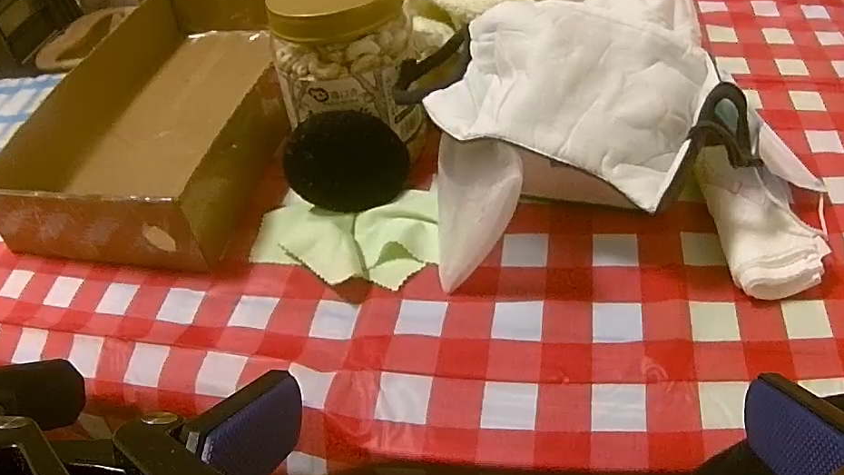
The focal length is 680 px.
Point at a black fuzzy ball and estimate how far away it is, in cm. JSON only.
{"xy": [345, 164], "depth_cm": 42.7}
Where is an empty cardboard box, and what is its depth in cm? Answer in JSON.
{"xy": [118, 142], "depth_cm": 52.7}
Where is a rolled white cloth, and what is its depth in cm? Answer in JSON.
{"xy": [771, 242], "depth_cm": 37.2}
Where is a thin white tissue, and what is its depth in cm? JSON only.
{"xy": [472, 214], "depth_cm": 37.6}
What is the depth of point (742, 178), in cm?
41.1
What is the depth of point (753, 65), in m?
0.55
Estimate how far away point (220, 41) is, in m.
0.65
